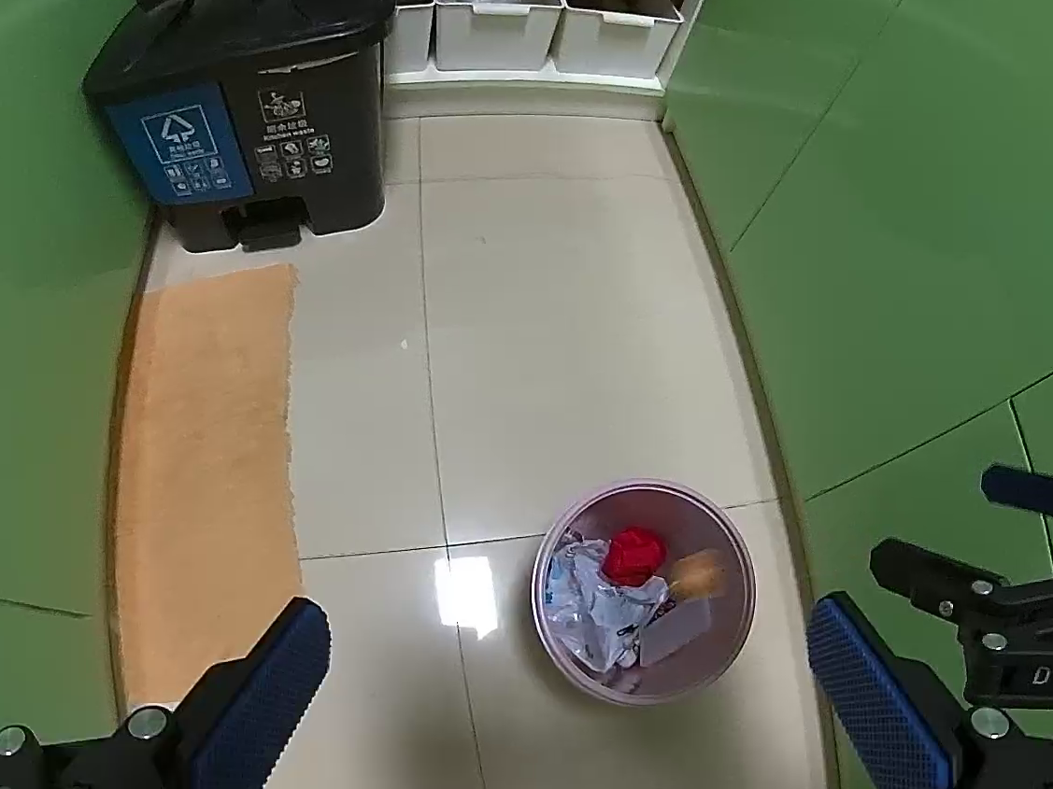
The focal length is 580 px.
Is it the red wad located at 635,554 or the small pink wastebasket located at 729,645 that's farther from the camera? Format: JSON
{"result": "red wad"}
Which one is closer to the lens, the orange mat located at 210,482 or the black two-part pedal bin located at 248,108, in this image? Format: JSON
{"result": "black two-part pedal bin"}
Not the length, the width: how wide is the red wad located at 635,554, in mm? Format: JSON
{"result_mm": 63}
